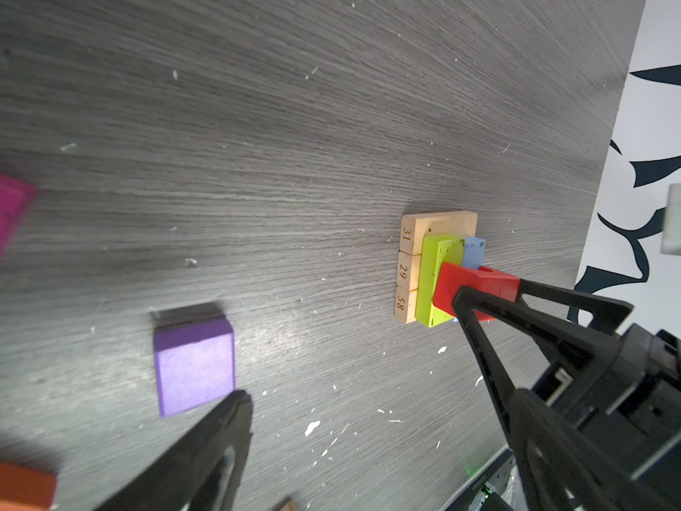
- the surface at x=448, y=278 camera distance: 18.0 centimeters.
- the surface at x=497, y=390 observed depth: 13.2 centimeters.
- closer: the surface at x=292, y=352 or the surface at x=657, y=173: The surface at x=292, y=352.
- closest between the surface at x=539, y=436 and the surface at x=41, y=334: The surface at x=539, y=436.
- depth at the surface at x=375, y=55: 15.6 centimeters.
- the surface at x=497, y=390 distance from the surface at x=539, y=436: 6.1 centimeters.
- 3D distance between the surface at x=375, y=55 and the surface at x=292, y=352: 16.7 centimeters.
